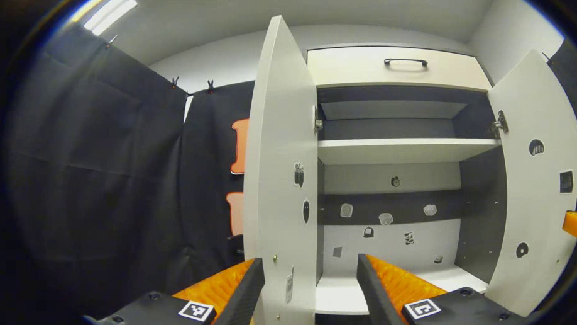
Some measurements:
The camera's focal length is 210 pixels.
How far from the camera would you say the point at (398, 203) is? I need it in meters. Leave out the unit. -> 0.315
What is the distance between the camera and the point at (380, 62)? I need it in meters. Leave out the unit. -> 0.225
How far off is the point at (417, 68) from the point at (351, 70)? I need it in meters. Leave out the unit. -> 0.097
